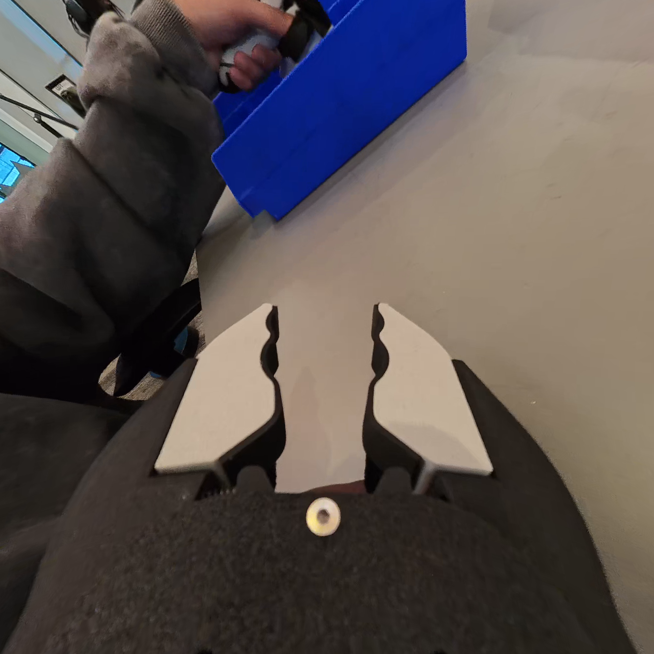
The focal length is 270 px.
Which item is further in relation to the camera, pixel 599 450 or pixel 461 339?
pixel 461 339

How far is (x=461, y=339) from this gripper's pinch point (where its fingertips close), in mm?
89

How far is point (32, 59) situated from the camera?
3207mm

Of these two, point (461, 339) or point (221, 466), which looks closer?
point (221, 466)

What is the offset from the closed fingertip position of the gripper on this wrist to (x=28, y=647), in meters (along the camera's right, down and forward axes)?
(-0.041, 0.055, -0.105)

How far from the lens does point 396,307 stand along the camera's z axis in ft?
0.674

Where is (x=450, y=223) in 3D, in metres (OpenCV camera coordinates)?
(0.095, -0.079, 0.211)

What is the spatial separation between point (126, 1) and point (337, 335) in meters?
4.759

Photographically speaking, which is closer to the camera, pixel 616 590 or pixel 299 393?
pixel 616 590

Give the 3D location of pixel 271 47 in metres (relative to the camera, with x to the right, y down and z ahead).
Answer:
(-0.063, -0.320, 0.313)

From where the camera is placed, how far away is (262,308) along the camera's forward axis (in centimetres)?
12.0

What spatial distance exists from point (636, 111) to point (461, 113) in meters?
0.127

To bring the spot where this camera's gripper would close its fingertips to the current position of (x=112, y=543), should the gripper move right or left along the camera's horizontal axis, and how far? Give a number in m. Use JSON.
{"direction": "left", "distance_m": 0.037}

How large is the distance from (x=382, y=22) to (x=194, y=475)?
14.03 inches

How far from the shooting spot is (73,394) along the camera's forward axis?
0.350m

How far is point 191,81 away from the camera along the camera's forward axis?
0.295 metres

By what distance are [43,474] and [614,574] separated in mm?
398

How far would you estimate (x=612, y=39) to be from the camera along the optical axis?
0.204 meters

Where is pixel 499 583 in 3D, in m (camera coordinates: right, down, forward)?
(0.026, 0.039, 0.042)

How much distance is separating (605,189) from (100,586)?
0.262 m

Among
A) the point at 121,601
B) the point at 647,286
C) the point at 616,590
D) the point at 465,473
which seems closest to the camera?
the point at 121,601

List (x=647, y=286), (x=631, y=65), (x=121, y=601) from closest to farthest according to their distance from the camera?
(x=121, y=601)
(x=647, y=286)
(x=631, y=65)

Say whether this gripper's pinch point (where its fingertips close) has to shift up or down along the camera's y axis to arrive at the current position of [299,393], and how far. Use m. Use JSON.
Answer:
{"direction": "down", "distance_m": 0.063}

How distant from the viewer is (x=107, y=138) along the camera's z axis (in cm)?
27.1

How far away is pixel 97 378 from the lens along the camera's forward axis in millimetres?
377

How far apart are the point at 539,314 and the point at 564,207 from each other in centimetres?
7.5

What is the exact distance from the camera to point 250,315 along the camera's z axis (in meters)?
0.114
